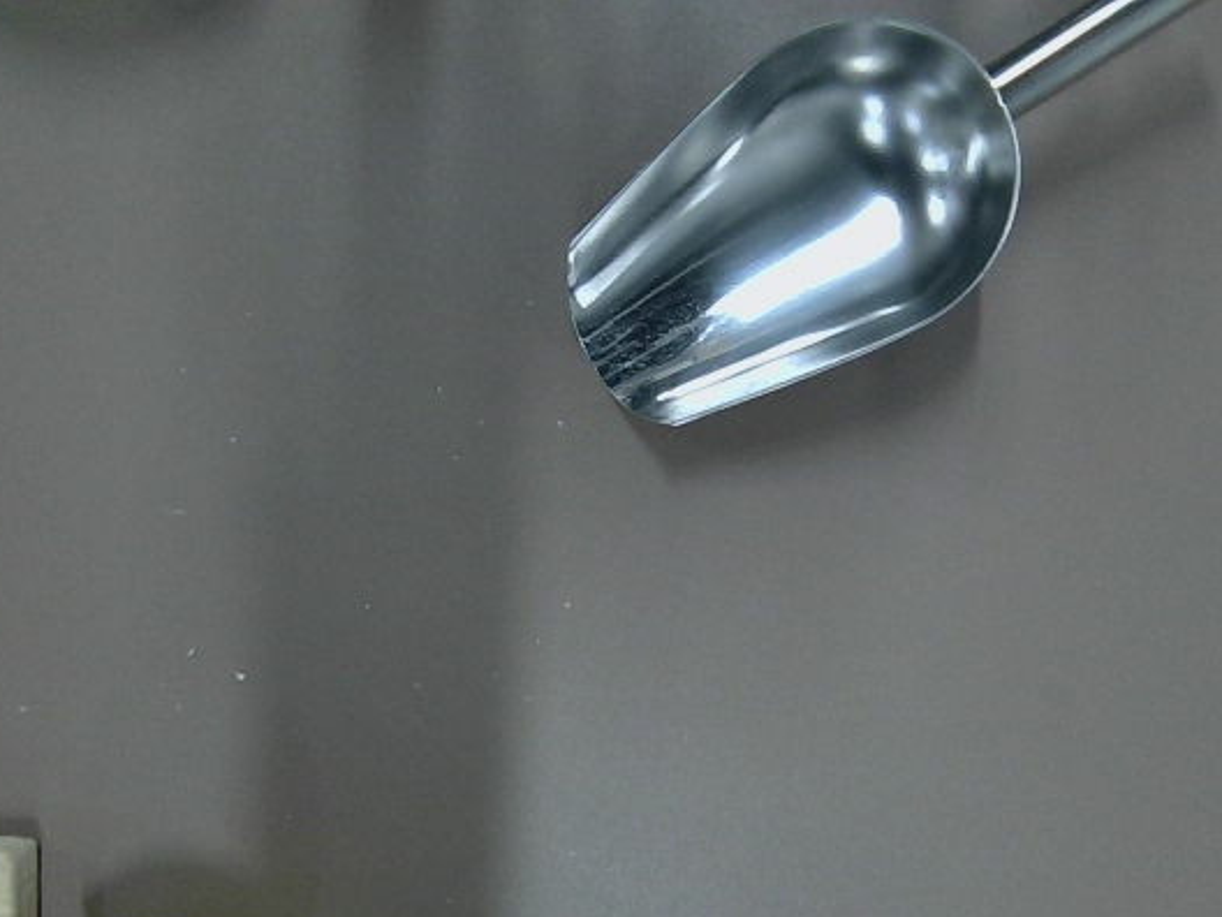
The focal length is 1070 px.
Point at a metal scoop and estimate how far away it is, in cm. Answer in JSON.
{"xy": [834, 204], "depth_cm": 34.6}
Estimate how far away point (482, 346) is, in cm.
37.7
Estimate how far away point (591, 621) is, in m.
0.38
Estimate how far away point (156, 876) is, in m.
0.38
